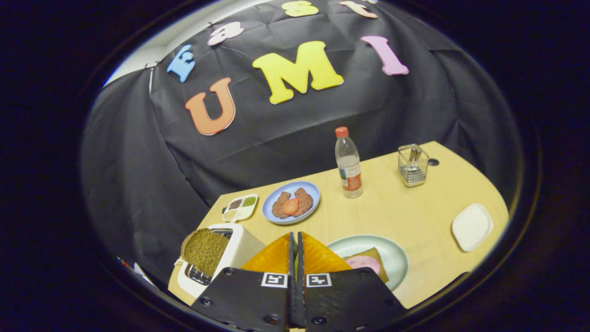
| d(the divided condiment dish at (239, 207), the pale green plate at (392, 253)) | 0.559 m |
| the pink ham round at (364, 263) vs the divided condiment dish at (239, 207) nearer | the pink ham round |
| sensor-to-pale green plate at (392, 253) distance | 0.206 m |
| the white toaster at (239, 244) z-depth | 0.194 m |
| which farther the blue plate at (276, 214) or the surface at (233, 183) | the surface at (233, 183) |
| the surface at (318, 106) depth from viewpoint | 0.636 m |
